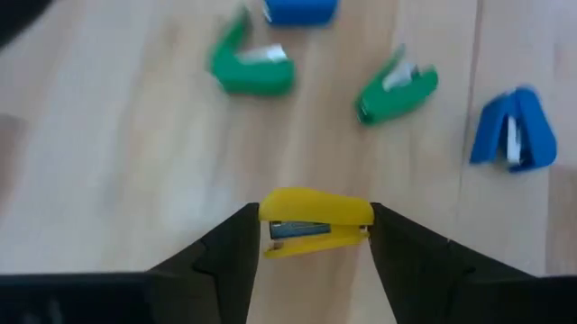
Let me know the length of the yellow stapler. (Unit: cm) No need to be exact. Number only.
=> 4
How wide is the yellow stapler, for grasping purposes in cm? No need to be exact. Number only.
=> 2
